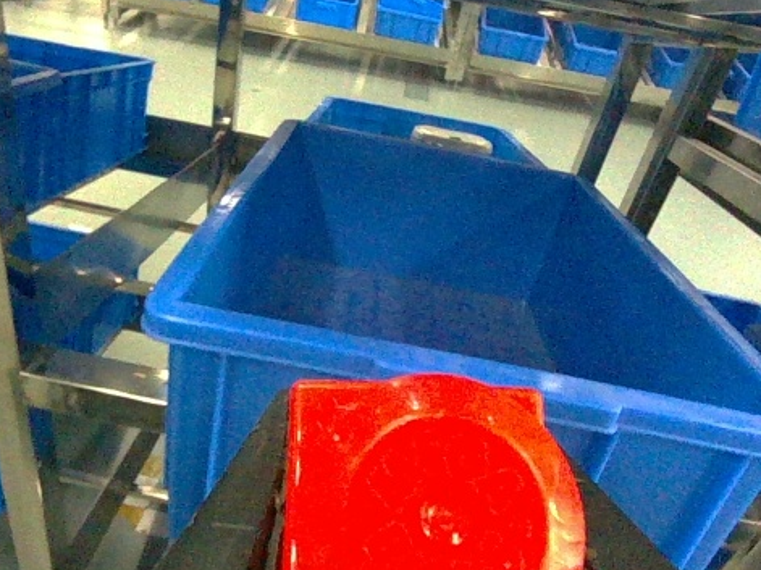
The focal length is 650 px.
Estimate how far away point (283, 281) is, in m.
0.742
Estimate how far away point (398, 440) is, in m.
0.070
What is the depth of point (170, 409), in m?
0.357
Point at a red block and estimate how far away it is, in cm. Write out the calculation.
Position in the image: (428, 512)
Endpoints: (283, 507), (582, 507)
Size in pixels = 582 − 283 = 299 px
Real size ≈ 3.1 cm
Distance from the camera = focal length × real size / size in pixels = 650 × 3.1 / 299 = 6.7 cm
